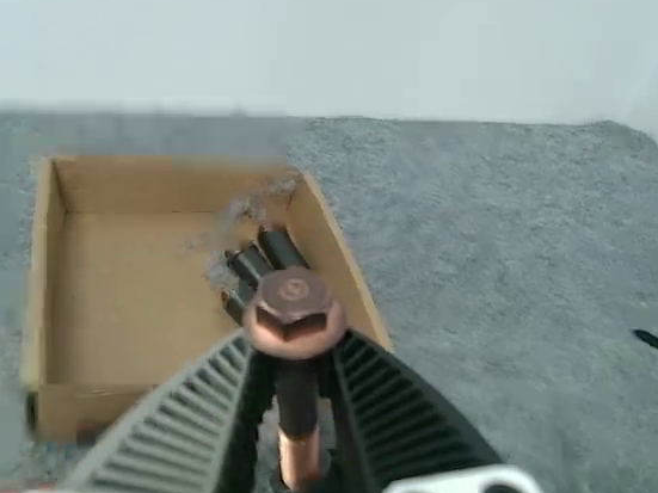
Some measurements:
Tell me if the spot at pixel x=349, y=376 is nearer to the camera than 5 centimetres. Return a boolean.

false

